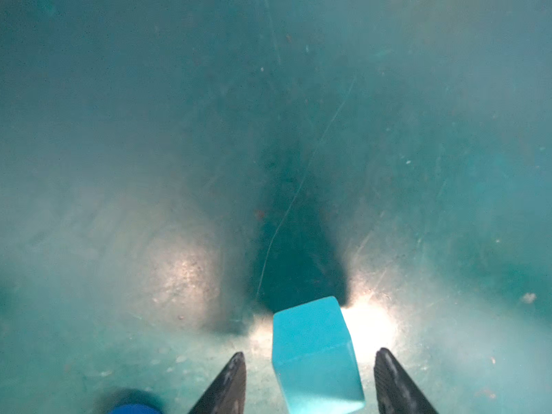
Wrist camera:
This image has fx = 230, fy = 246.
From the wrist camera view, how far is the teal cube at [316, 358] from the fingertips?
Distance is 1.6 centimetres.
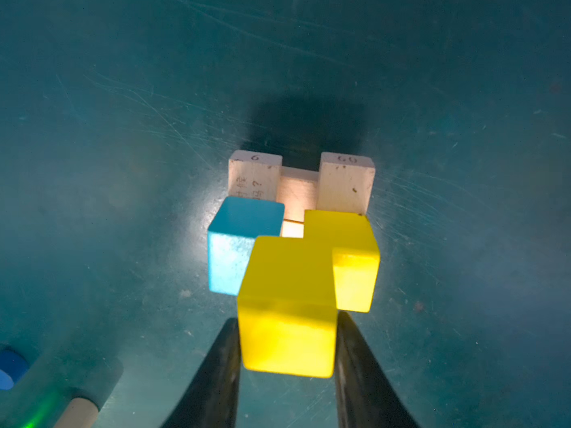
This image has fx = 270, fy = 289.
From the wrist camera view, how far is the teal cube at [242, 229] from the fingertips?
Distance is 3.7 centimetres.
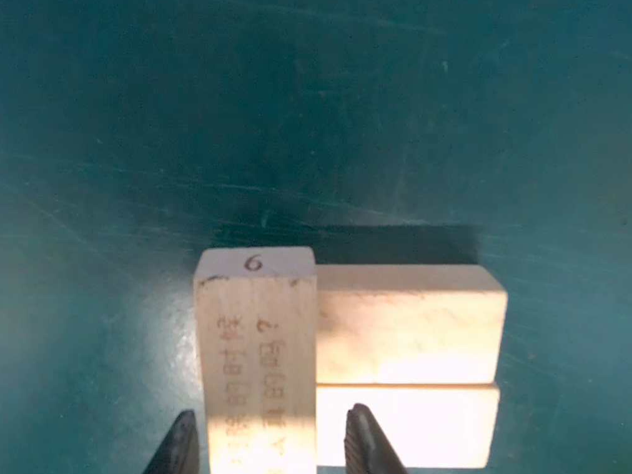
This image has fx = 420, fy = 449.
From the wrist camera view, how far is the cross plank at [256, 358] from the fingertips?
Distance is 1.8 centimetres.
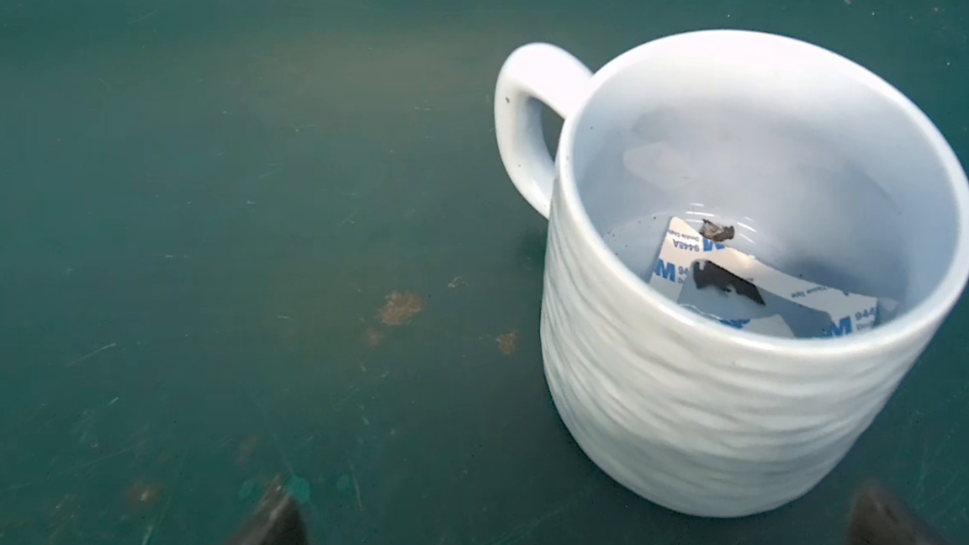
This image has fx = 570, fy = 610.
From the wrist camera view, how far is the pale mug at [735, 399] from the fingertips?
Distance is 4.1 centimetres.
